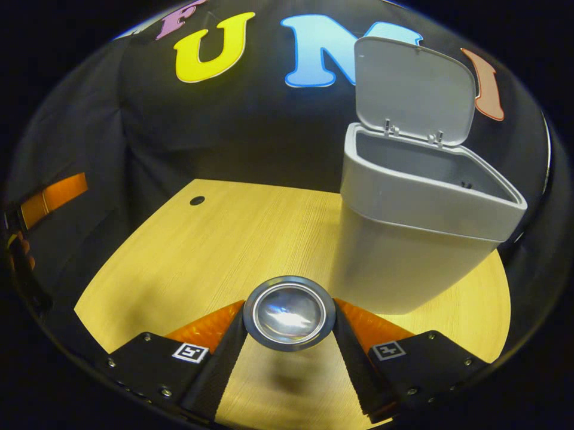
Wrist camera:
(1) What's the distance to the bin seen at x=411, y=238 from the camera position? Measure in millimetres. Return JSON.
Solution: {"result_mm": 153}
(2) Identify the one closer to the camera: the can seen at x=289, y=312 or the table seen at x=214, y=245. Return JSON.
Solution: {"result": "can"}
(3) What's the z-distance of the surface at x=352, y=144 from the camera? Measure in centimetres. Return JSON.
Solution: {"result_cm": 18}
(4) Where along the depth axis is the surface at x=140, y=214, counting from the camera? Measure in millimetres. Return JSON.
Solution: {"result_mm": 717}
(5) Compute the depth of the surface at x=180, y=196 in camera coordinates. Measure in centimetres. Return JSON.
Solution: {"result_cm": 65}
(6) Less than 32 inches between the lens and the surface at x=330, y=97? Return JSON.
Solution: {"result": true}
